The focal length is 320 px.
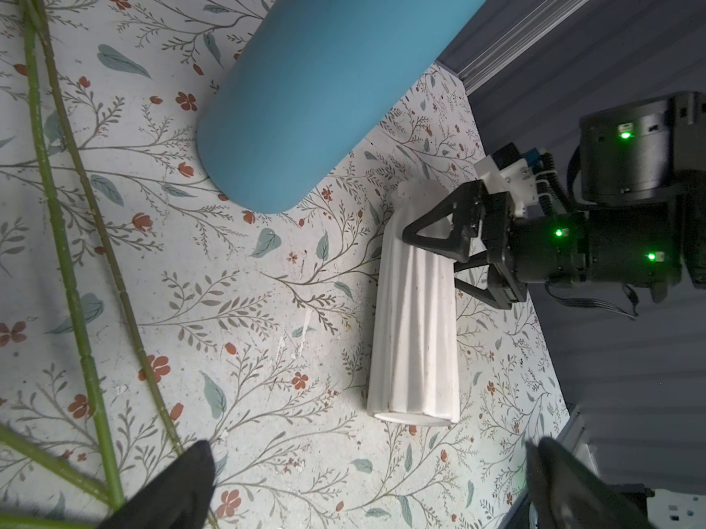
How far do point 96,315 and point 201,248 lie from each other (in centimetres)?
7.5

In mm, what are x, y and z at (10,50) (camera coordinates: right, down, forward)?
(-211, -124, 216)

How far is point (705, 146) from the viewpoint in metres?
0.191

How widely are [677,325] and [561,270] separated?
18.64 inches

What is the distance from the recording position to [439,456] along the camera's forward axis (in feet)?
1.137

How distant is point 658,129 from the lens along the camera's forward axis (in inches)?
7.71

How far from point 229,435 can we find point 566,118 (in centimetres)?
76.2

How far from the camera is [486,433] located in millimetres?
412

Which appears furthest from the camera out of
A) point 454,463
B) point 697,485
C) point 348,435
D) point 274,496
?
point 697,485

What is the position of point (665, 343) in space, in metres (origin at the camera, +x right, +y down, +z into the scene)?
(0.550, 0.130, 0.528)

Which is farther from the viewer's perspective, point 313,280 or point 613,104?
point 613,104

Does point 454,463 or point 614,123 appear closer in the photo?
point 614,123

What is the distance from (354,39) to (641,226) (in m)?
0.232

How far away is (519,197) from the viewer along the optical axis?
11.47 inches

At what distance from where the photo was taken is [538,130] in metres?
0.670

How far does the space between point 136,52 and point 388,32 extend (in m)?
0.218

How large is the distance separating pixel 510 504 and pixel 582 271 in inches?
12.89

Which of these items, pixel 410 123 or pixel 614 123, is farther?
pixel 410 123

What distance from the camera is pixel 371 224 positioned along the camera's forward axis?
1.270ft

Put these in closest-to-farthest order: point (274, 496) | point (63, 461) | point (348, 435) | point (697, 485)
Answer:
point (63, 461) → point (274, 496) → point (348, 435) → point (697, 485)

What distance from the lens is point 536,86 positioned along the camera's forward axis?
2.202ft

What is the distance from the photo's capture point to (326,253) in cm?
33.0

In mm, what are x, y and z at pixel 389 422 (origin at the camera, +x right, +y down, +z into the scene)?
(37, 149, 317)
